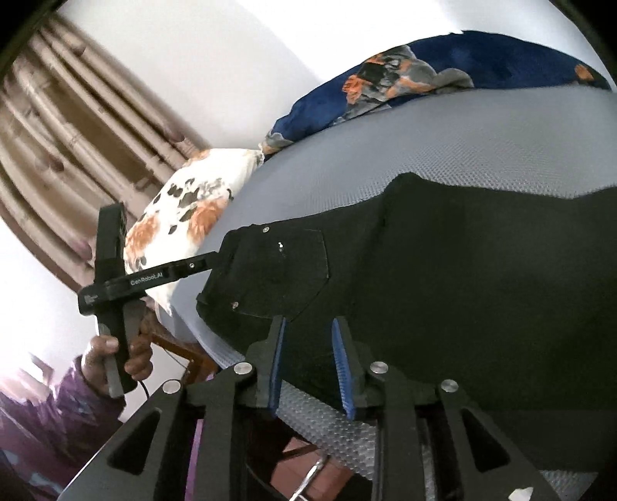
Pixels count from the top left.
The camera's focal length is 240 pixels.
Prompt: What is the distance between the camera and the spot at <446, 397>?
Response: 2.4 in

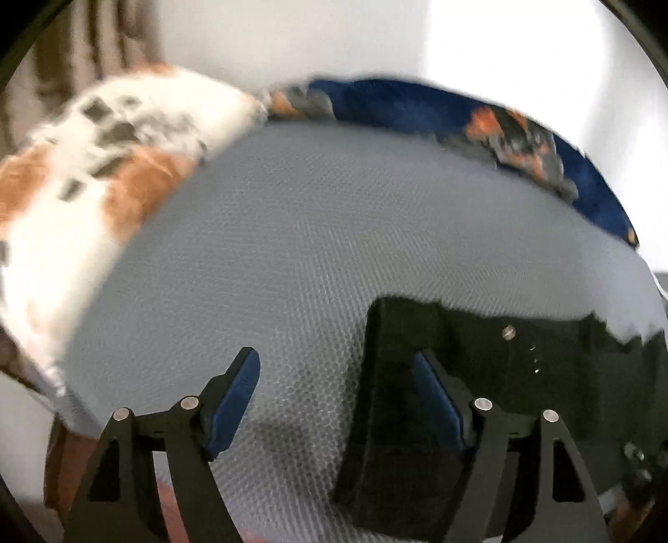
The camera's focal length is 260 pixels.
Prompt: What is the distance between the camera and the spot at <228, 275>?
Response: 8.5 in

